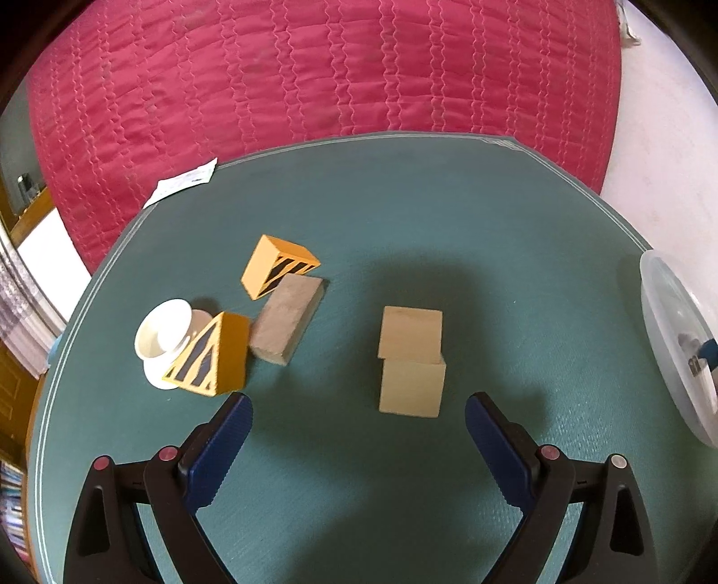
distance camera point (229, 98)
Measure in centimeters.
Close to 36.7 centimeters.
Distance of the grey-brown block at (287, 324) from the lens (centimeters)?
15.3 centimeters or so.
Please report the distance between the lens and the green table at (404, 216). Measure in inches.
I'd say 9.6 inches.
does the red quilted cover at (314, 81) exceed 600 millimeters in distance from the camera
No.
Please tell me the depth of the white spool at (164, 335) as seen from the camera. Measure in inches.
6.0 inches from the camera.
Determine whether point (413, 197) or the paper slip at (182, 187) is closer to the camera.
Point (413, 197) is closer.
